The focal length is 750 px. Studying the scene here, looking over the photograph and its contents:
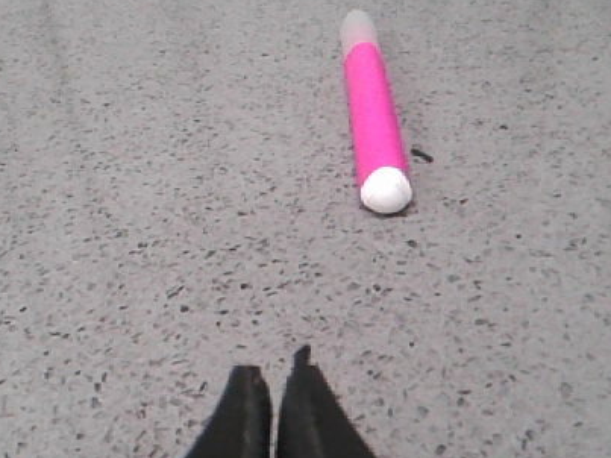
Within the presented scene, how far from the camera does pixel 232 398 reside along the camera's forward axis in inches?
3.94

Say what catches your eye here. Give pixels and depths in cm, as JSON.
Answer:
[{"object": "pink pen", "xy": [373, 112], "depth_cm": 25.8}]

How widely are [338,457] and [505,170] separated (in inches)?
6.86

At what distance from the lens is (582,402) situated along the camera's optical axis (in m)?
0.170

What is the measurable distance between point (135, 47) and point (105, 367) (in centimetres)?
21.4

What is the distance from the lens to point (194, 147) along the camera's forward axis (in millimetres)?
274

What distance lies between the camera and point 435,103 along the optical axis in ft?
0.933

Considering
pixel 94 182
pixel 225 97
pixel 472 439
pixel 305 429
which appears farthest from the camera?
pixel 225 97

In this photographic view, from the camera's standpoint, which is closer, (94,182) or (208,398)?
(208,398)

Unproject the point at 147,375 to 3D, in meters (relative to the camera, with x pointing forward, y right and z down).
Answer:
(0.185, -0.039, 0.036)

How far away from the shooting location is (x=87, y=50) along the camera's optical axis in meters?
0.362

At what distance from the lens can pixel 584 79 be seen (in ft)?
0.941

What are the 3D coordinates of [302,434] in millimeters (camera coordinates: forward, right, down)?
(91, 0, 25)

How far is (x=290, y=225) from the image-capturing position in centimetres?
23.1

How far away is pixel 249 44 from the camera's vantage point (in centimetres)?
34.9

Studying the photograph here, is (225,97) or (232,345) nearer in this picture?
(232,345)

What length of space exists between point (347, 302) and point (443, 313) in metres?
0.025

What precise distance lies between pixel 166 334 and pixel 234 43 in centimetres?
19.5
